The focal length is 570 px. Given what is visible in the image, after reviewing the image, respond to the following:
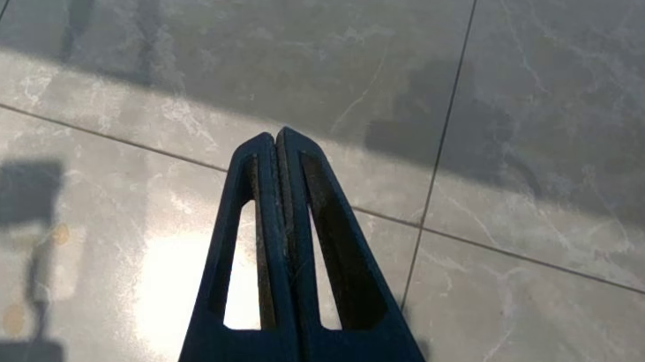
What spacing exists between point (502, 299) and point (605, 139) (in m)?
0.229

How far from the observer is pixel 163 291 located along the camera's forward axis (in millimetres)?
634

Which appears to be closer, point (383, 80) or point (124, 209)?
point (124, 209)

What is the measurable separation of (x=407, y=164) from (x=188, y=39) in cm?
31.1

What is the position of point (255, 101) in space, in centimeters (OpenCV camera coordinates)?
(-8.3, -9.7, 69.2)

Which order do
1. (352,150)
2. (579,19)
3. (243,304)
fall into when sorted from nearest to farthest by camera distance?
1. (243,304)
2. (352,150)
3. (579,19)

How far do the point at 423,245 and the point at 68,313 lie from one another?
41.4 cm

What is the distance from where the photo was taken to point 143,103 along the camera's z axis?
0.679 meters

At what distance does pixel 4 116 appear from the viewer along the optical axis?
0.658 meters

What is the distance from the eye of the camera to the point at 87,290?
62.6 centimetres

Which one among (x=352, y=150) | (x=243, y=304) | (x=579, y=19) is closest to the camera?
(x=243, y=304)

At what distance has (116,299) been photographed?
0.627 m

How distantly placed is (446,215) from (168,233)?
1.058ft

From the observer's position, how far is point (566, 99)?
72.7cm

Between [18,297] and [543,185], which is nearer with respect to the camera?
[18,297]

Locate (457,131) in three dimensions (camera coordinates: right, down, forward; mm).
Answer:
(156, -58, 704)

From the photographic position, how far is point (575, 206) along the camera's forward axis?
698 mm

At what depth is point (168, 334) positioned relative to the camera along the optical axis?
624 millimetres

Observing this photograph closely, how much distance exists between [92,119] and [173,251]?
0.195 m

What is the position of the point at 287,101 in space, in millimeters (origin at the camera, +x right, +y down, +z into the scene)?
(-45, -97, 696)

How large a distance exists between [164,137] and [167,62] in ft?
0.327

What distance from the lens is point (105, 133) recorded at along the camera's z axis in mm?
666
